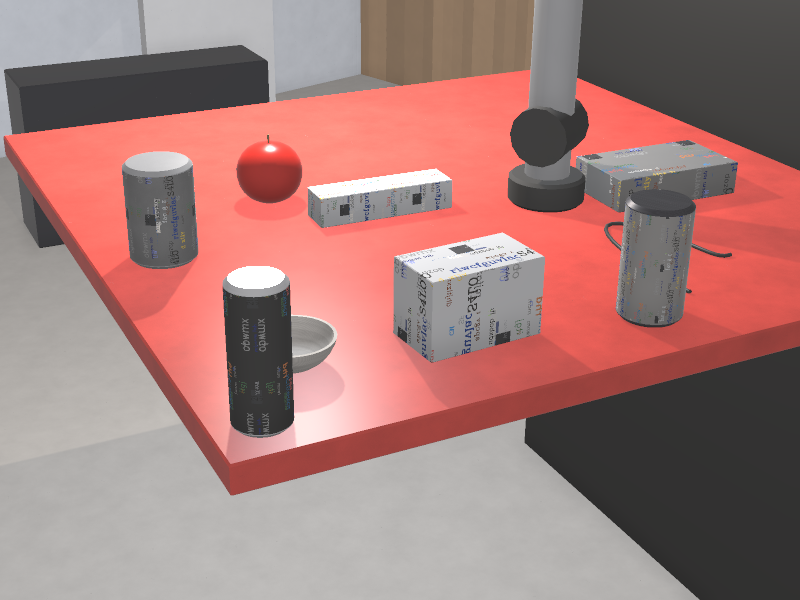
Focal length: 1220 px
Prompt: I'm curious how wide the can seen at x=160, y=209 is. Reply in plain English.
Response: The estimated width of the can seen at x=160, y=209 is 0.07 meters.

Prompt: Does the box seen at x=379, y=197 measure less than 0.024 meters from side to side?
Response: No

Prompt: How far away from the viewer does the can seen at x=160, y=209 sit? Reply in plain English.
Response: Looking through the camera, the can seen at x=160, y=209 is about 1.27 meters away.

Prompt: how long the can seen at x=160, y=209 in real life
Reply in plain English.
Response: The longest measurement of the can seen at x=160, y=209 is around 0.12 meters.

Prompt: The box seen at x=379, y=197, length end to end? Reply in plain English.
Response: Tip to tip, the box seen at x=379, y=197 measures about 0.17 meters.

